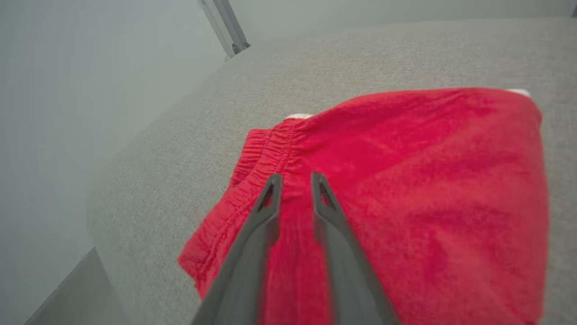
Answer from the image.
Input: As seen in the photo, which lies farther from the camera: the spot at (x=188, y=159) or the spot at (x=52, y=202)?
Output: The spot at (x=52, y=202).
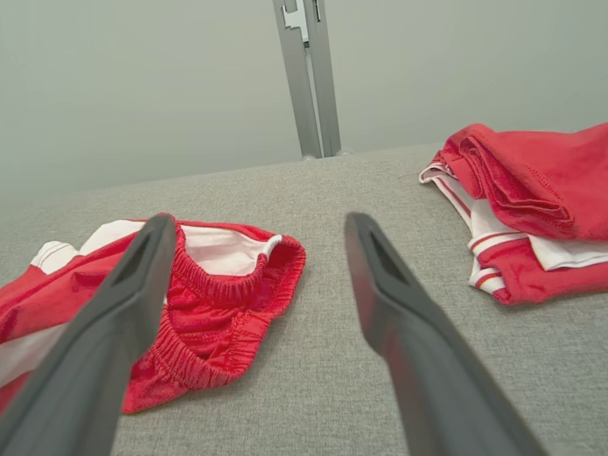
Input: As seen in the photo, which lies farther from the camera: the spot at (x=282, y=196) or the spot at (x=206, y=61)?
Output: The spot at (x=206, y=61).
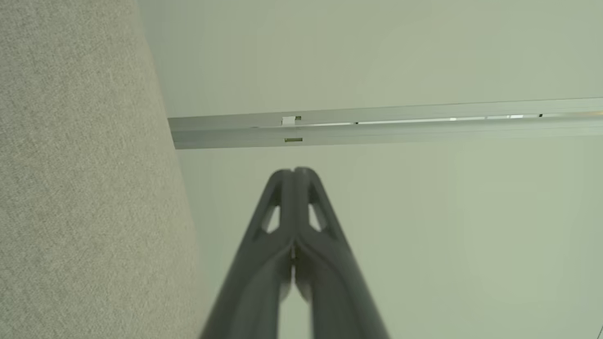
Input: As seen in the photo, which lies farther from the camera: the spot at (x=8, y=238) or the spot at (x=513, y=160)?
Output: The spot at (x=513, y=160).
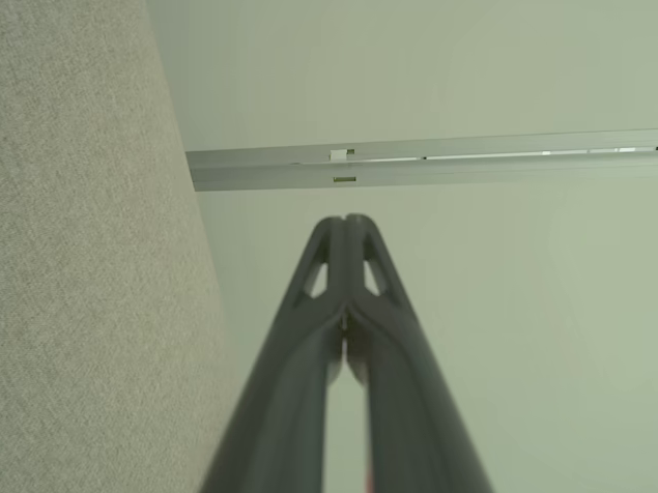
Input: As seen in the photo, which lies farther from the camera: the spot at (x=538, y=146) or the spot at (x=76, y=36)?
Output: The spot at (x=538, y=146).
